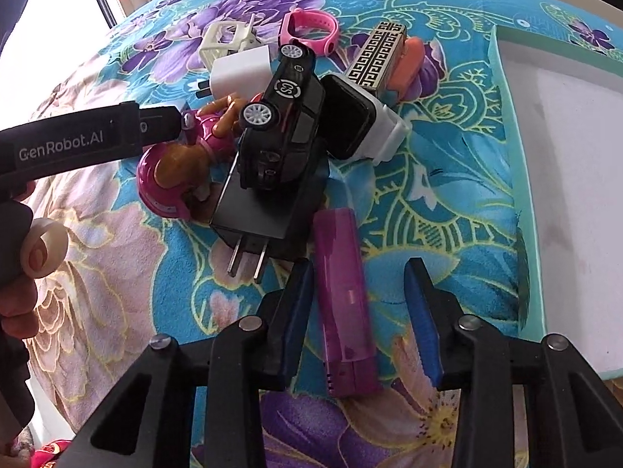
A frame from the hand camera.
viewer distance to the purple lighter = 10 centimeters
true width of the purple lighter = 2 centimeters
